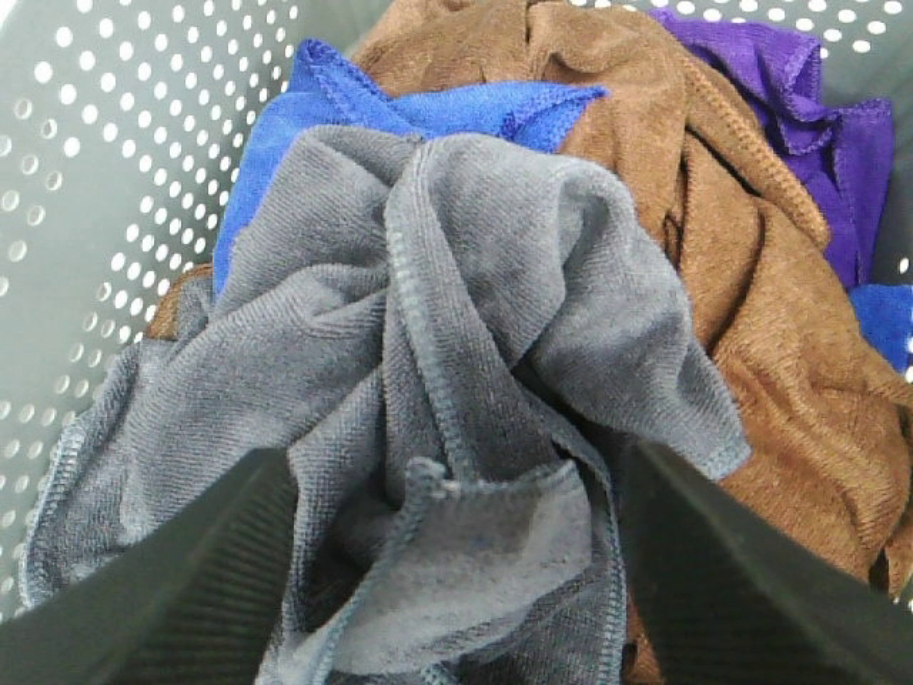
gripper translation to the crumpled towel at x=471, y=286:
0.6cm to the right, then 1.3cm up, then 7.4cm forward
